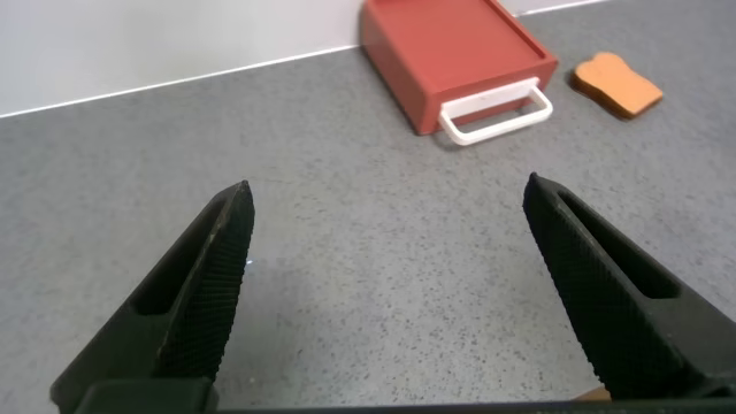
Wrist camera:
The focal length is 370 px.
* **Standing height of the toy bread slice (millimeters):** 26
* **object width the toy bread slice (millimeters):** 112
